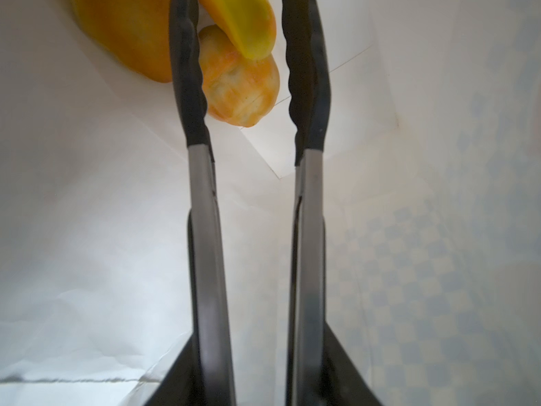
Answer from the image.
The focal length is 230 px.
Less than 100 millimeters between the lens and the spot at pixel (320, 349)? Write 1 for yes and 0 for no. 1
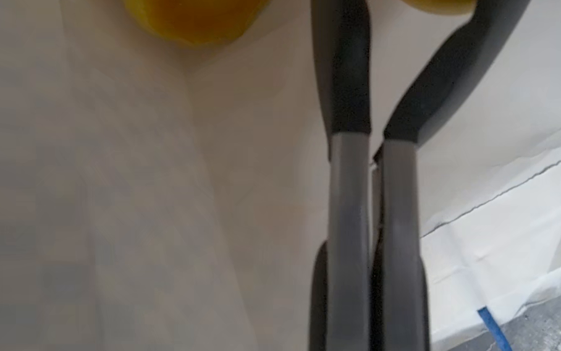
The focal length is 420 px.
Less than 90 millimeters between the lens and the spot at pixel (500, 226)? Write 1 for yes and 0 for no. 0
